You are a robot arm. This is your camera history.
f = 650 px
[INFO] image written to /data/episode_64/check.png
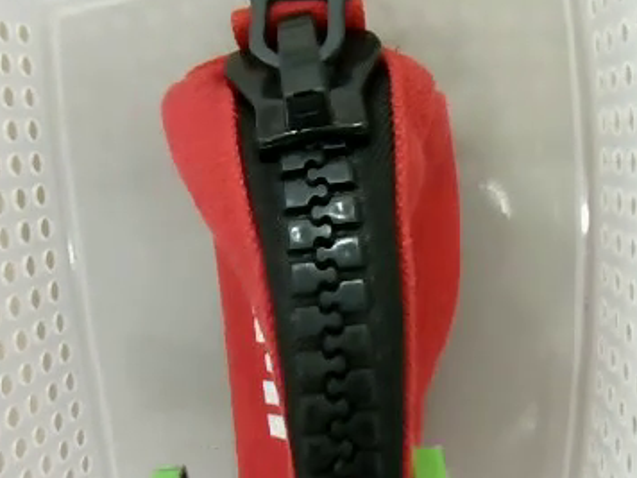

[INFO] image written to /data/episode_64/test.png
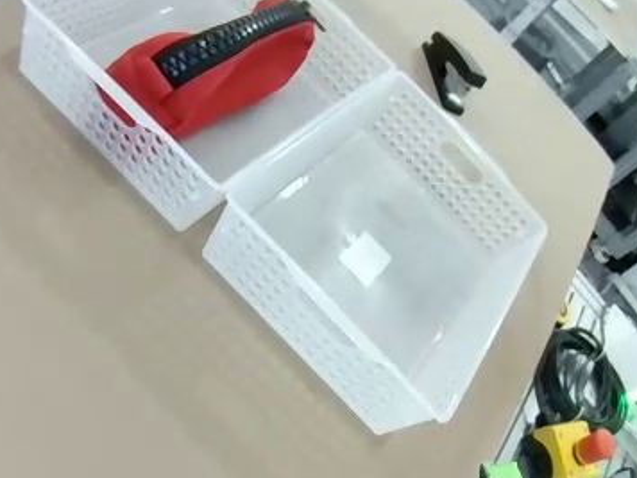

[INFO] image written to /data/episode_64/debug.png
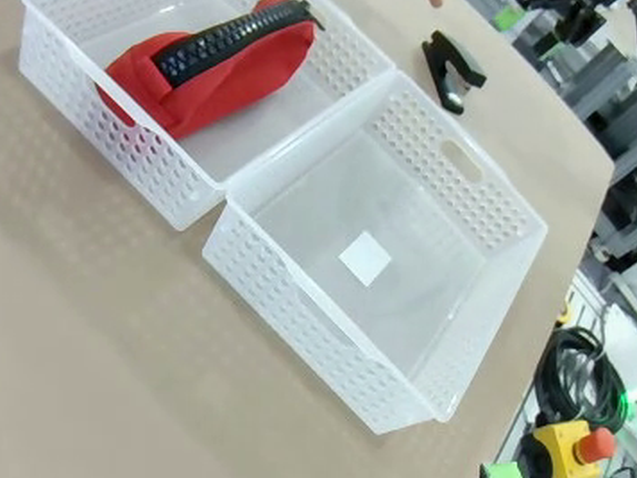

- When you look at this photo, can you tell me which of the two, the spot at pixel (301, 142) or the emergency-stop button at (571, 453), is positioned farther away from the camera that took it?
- the emergency-stop button at (571, 453)
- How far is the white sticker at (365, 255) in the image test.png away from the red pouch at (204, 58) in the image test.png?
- 22.2 centimetres
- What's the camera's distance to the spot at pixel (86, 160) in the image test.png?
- 46.6 centimetres
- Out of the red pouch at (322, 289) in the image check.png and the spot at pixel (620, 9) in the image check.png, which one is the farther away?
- the spot at pixel (620, 9) in the image check.png
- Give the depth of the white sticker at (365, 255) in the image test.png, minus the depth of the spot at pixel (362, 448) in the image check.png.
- 44.5 centimetres
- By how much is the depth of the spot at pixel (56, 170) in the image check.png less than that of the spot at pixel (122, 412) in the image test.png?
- 15.9 centimetres
